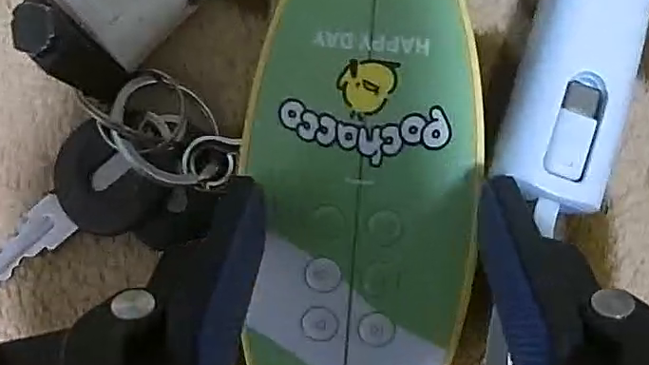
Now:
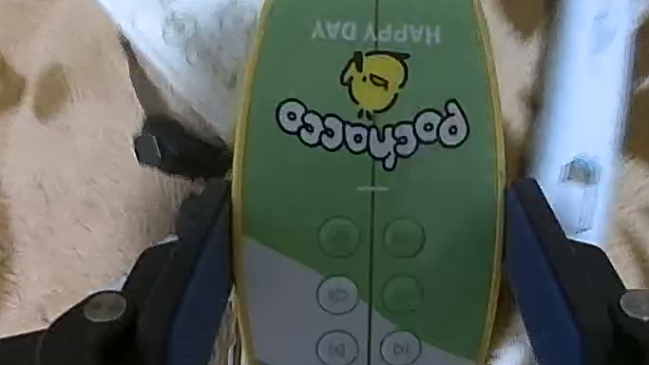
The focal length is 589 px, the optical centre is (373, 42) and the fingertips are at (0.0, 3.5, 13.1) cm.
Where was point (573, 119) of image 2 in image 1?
[581, 29]
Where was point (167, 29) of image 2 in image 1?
out of view
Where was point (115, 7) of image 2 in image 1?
out of view
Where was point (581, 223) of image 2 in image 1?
[577, 169]
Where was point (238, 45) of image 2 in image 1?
out of view
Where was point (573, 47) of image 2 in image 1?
out of view
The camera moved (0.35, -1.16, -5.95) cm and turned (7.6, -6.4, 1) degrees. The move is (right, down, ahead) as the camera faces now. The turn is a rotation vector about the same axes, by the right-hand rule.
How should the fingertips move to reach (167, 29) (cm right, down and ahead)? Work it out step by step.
Match in image 1: out of view, so can't triangulate
Depth by eye ≈ 20.8 cm
Right of the camera ≈ -7.6 cm
Down from the camera ≈ -0.5 cm
From the fingertips = (right, down, depth) − fingertips = (-7.6, -0.5, 20.8) − (0.0, 3.5, 13.1) = (-7.6, -4.0, 7.7) cm
Between the fingers? no
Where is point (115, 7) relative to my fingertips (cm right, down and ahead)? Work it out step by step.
Match in image 1: out of view, so can't triangulate
Depth by eye ≈ 21.3 cm
Right of the camera ≈ -10.0 cm
Down from the camera ≈ -1.4 cm
From the fingertips = (right, down, depth) − fingertips = (-10.0, -1.4, 21.3) − (0.0, 3.5, 13.1) = (-10.0, -4.9, 8.2) cm
Between the fingers? no
